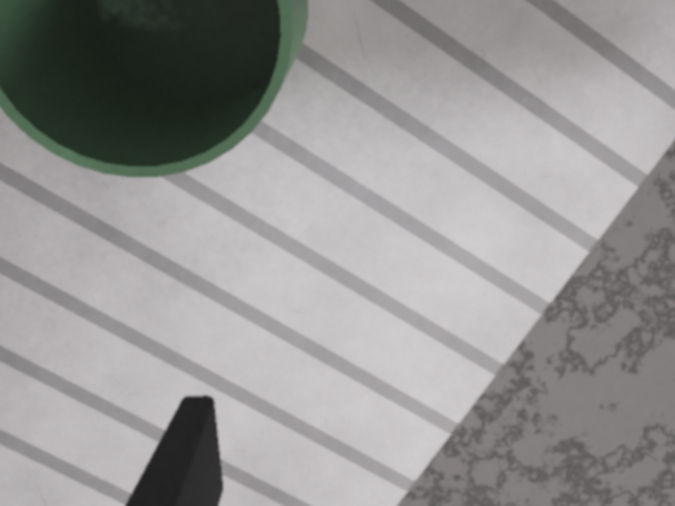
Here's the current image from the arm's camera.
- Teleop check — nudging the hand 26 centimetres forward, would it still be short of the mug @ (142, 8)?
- no
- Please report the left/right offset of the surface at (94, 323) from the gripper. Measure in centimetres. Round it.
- left 14 centimetres
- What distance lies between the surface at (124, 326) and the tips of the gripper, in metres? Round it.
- approximately 0.23 metres
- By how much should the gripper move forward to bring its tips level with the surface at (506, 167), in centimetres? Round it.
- approximately 19 centimetres
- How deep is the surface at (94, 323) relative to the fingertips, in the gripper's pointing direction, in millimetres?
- approximately 175 millimetres
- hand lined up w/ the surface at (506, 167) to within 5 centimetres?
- yes
